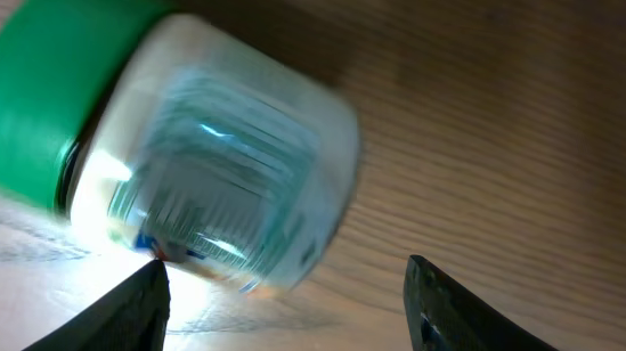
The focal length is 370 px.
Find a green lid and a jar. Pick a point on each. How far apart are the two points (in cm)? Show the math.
Green lid: pixel (67, 41), depth ~ 9.1 cm
Jar: pixel (140, 124), depth ~ 8.8 cm
Offset in the image plane ~ 2.9 cm
Depth offset = 9.1 - 8.8 = 0.3 cm
Total distance = sqrt(offset in the image plane**2 + depth offset**2) = sqrt(2.9**2 + 0.3**2) = 2.9 cm
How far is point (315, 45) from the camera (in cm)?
13.9
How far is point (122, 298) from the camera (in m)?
0.075
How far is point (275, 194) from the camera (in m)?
0.096
